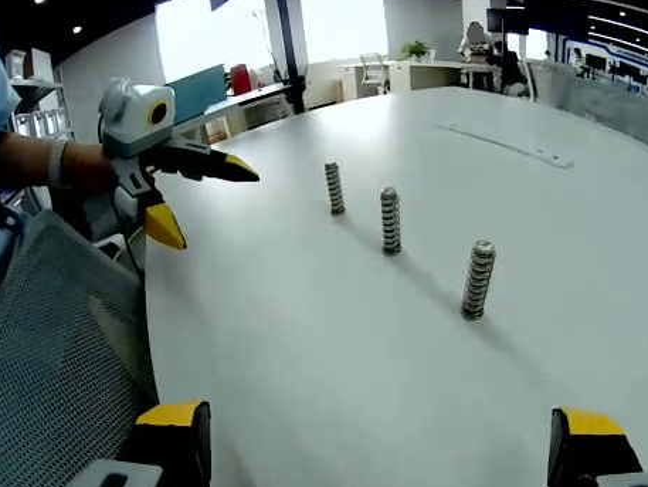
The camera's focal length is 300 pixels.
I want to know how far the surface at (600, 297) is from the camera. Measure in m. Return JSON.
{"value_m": 0.161}
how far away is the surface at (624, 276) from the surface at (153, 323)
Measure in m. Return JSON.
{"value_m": 0.437}
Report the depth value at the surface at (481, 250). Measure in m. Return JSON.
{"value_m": 0.156}
